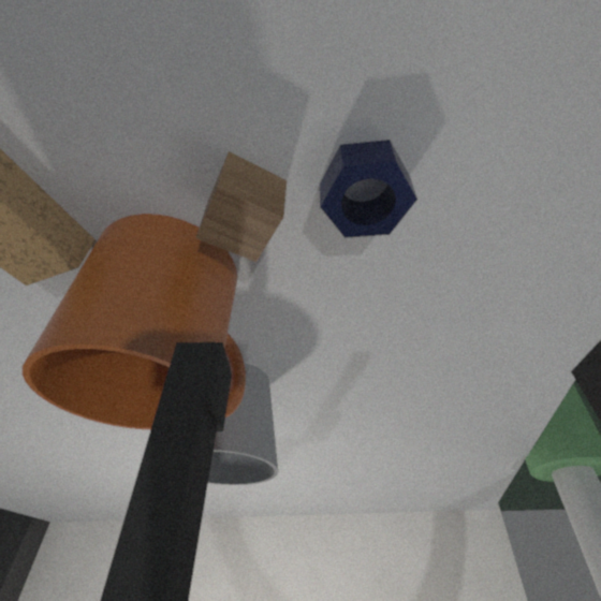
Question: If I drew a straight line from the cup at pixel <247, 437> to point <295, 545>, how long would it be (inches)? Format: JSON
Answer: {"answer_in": 23.9}

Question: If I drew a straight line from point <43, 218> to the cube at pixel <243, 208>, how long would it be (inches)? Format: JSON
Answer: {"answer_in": 4.3}

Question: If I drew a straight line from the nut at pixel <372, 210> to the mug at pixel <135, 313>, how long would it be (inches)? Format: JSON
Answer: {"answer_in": 4.8}

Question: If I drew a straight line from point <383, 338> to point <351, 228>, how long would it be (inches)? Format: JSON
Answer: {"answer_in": 5.1}

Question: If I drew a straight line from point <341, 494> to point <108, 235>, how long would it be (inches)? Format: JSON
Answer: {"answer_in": 23.5}

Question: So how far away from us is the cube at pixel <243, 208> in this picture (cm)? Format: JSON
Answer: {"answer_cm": 15.9}

